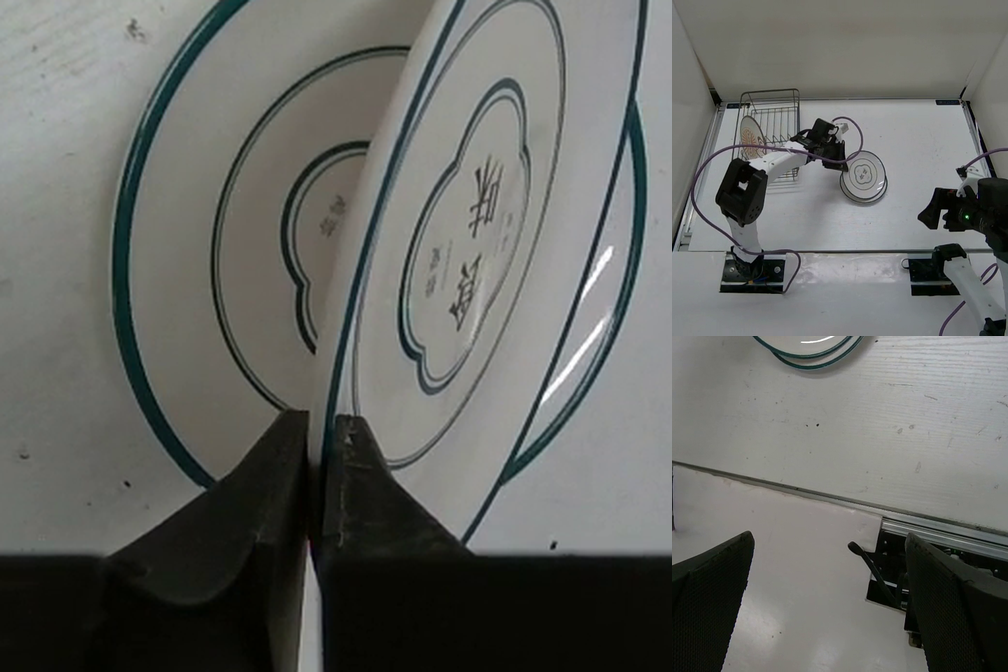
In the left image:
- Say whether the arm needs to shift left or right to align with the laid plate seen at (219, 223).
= left
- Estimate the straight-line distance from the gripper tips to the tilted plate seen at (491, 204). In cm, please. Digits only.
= 7
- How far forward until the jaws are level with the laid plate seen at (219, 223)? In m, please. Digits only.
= 0.07
